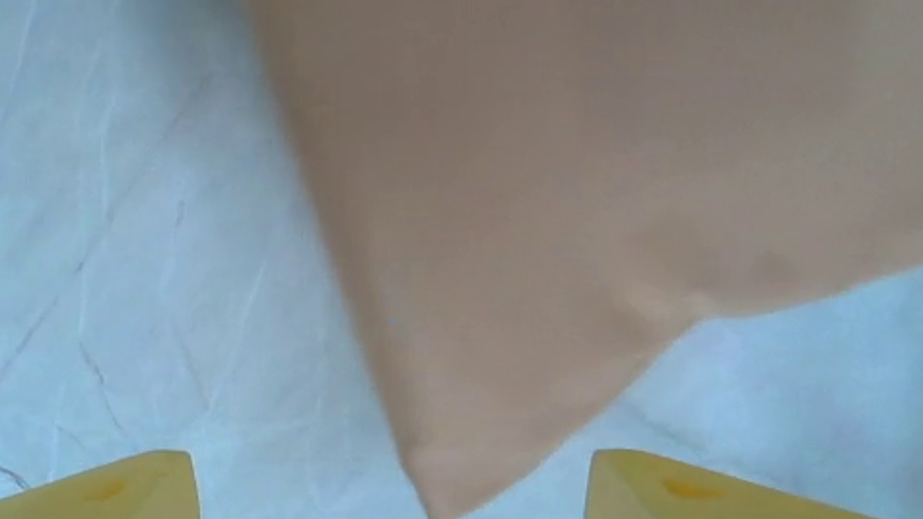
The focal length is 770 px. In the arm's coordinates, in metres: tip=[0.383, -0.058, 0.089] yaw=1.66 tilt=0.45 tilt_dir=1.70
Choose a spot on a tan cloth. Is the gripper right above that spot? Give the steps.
Tan cloth: pixel (636, 20)
Going straight down, the gripper lands at: (232, 246)
Gap right in the picture ≈ 0.092 m
Gap up in the picture ≈ 0.037 m
Picture right, in the arm's axes = (cos(yaw), sin(yaw)) = (cos(1.66), sin(1.66)) = (-0.089, 0.996)
Picture up, in the arm's axes = (-sin(yaw), cos(yaw)) = (-0.996, -0.089)
Move = gap right × picture right + gap up × picture up = 0.092 × (-0.089, 0.996) + 0.037 × (-0.996, -0.089) = (-0.045, 0.088) m
New position = tip + move = (0.383, -0.058) + (-0.045, 0.088) = (0.338, 0.030) m
Length of the move = √((-0.045)² + 0.088²) = 0.099 m
Lined up (within 0.02 m)? 0.099 ≥ 0.02, so no
